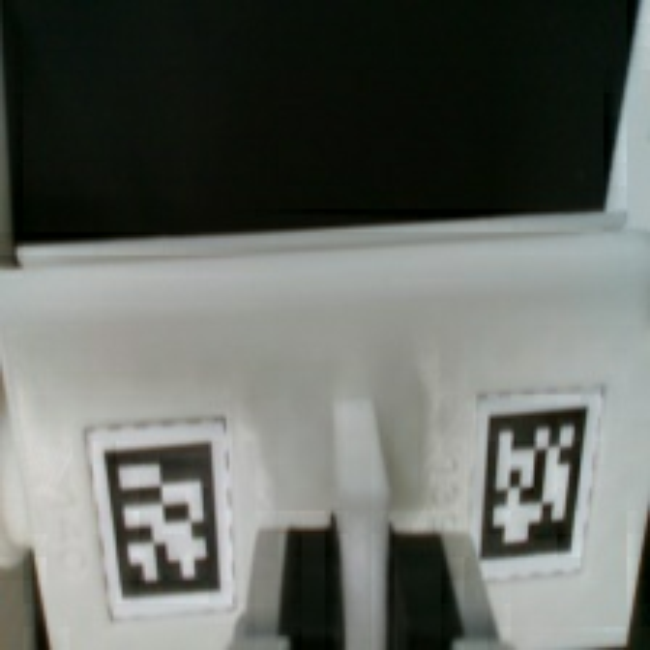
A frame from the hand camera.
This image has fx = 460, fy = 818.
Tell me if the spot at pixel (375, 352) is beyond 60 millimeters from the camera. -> yes
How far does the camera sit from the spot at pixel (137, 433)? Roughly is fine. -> Roughly 116 millimeters from the viewpoint.
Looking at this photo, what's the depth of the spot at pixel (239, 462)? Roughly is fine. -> 119 millimeters or so.
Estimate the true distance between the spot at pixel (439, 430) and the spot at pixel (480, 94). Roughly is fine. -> Roughly 57 millimeters in a straight line.
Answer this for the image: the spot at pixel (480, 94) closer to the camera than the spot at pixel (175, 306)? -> no
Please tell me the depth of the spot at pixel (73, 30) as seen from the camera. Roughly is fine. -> Around 121 millimeters.
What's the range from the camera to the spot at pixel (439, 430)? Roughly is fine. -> It's about 120 millimeters away.
